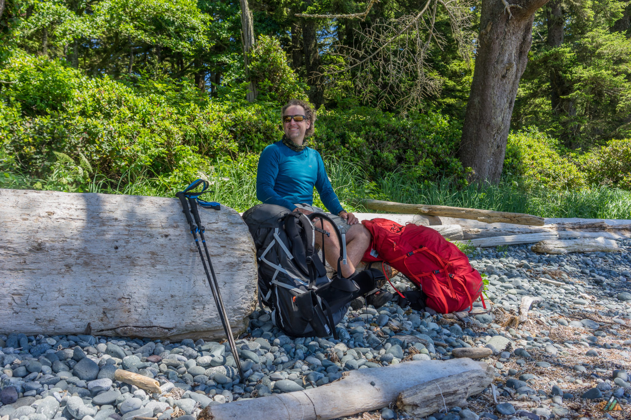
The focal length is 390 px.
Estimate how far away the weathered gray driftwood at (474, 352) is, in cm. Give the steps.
Edge pixels: (451, 353), (492, 353)
Physical size: about 27.8 cm
Size in pixels = 492 - 451 = 41 px
Distance from the camera = focal length * physical size / size in pixels = 390 * 27.8 / 41 = 264.4 cm
